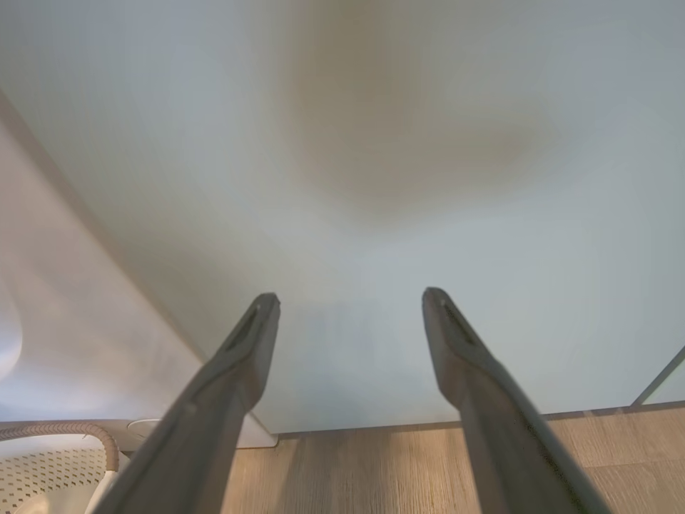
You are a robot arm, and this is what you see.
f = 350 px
Check: the surface at (170, 160) nearer than 8 cm to camera?
no
What is the depth value of the surface at (83, 420), in centimetres?
Its depth is about 38.9 cm.
Would you say the basket at (3, 471) sits under 94 cm away from the camera?
yes
How far into the scene is the surface at (558, 211), counting from the camera, in centimetres?
It's about 19.1 cm away.
Please tell me the depth of the surface at (6, 473) as seen from the camera. (in centimetres)
It's about 42.9 cm away.
What's the distance to the surface at (501, 167) from the camera position, in centimetres?
17.1 cm.
From where this photo was taken, how far away is the surface at (275, 200), in centimetres?
That's 18.4 cm.
Tell me if the surface at (145, 144) is beyond 6.6 cm from the camera.
yes
